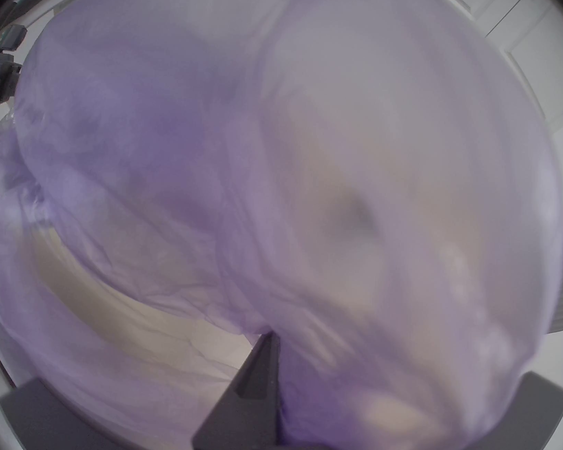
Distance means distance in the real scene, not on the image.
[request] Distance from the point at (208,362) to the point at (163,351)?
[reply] 0.073m
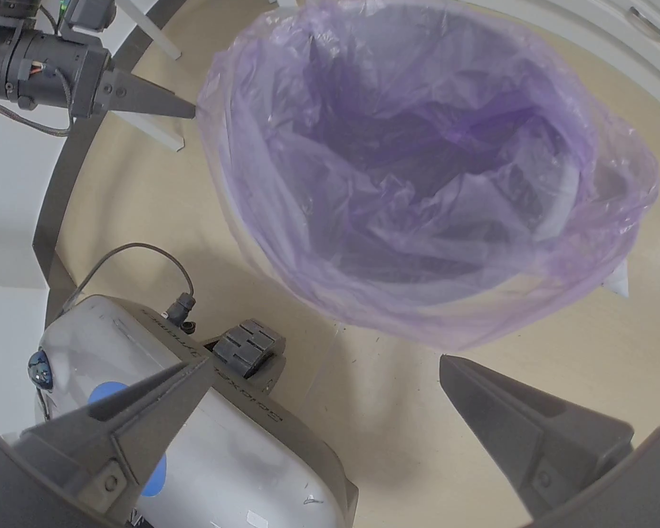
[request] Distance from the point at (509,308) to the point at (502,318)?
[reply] 0.018m
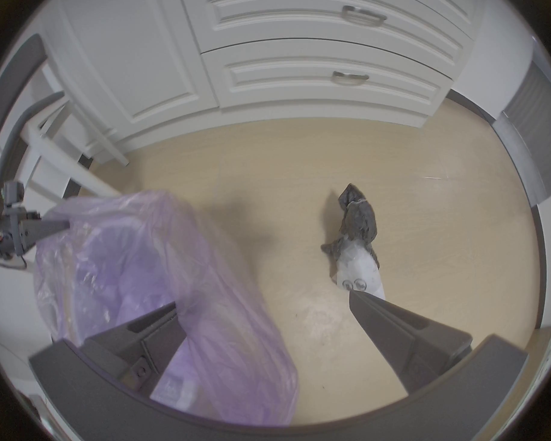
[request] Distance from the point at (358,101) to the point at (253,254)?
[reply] 0.568m
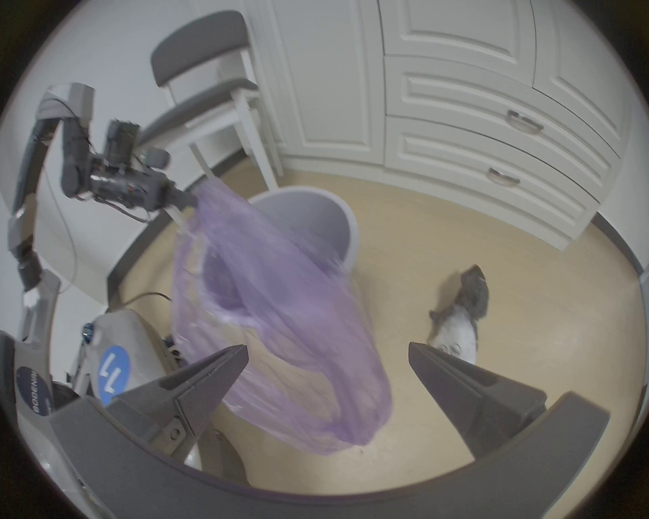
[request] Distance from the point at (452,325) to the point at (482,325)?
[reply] 0.127m
